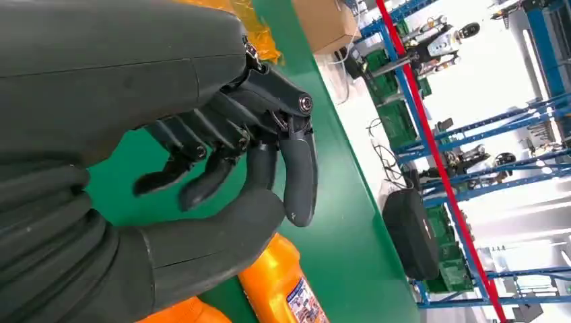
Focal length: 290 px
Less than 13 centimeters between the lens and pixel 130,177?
no
